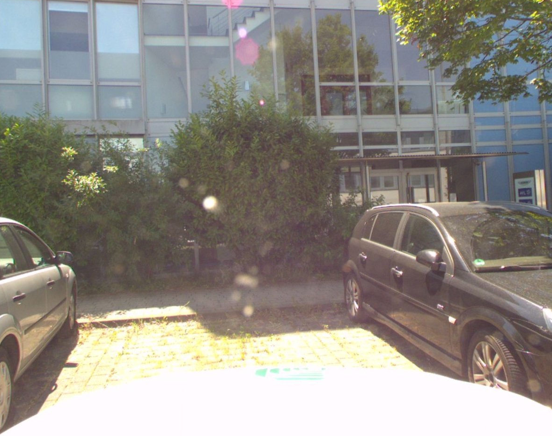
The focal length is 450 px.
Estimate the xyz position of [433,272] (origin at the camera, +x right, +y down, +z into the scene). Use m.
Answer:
(1.32, 0.45, 3.78)

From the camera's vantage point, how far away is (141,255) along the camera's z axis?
829 cm

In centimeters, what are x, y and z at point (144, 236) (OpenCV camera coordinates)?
(-218, 29, 764)

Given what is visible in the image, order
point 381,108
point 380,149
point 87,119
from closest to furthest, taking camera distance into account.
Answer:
point 87,119 < point 380,149 < point 381,108

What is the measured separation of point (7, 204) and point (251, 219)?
4.05 m

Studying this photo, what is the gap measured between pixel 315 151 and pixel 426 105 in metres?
9.00

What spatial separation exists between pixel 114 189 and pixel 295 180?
327cm

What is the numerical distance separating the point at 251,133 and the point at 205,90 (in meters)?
1.32

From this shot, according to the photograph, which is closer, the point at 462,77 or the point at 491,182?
the point at 462,77

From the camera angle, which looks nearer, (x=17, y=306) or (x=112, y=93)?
(x=17, y=306)

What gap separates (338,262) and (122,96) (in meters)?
7.19

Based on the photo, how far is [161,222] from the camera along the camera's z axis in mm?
7888

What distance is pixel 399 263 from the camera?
4.42 metres

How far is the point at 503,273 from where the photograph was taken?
3314 millimetres

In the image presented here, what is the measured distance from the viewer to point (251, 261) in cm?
903

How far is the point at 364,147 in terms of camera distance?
13114 mm

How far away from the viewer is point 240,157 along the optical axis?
828 centimetres

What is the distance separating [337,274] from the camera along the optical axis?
870cm

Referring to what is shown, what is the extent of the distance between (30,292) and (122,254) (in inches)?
170

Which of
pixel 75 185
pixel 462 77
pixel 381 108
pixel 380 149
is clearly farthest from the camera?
pixel 381 108

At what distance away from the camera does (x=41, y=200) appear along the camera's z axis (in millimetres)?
7532

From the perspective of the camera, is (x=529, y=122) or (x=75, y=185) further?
(x=529, y=122)

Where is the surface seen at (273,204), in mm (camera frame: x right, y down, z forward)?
(-41, -259, 8363)
